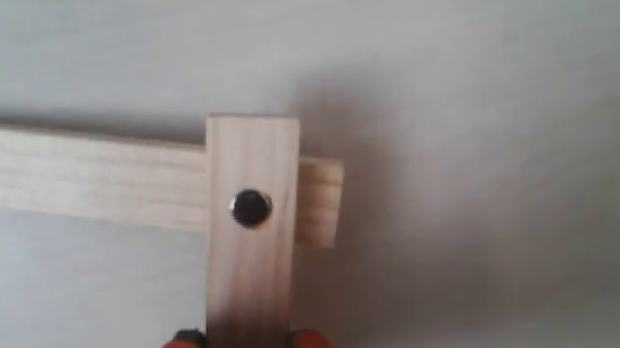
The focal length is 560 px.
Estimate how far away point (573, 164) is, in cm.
13.0
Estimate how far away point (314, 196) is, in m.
0.113
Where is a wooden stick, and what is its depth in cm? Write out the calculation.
Position in the image: (254, 151)
Opposite edges: (207, 318), (287, 320)
Size in pixels = √((287 − 207)² + (320 − 318)²) = 80 px
True size ≈ 1.5 cm
Depth = focal length × true size ÷ size in pixels = 560 × 1.5 ÷ 80 = 10.5 cm
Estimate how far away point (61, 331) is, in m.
0.147
